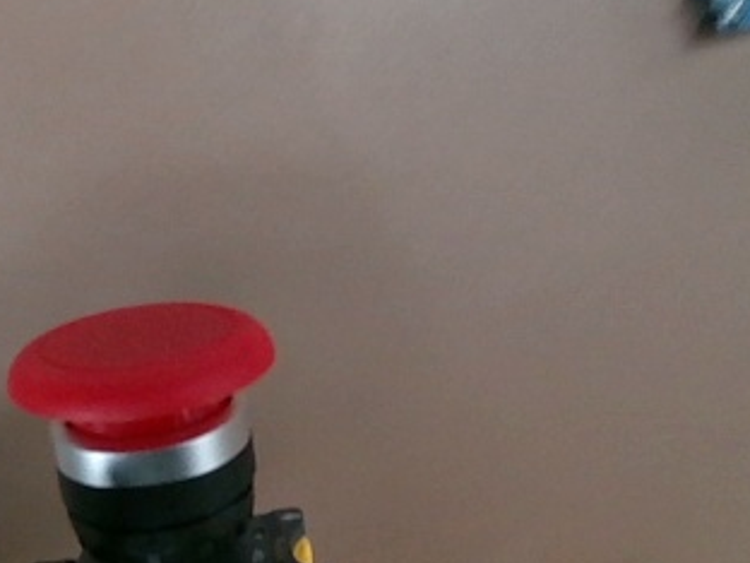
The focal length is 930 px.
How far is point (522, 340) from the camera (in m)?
0.430
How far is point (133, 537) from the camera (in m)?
0.132
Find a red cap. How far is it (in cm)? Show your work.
Location: (138, 376)
Edges: (10, 376), (260, 376)
Size in pixels = 260 - 10 = 250 px
Physical size: about 3.6 cm
Distance from the camera = focal length * physical size / size in pixels = 930 * 3.6 / 250 = 13.4 cm
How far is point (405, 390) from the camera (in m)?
0.437
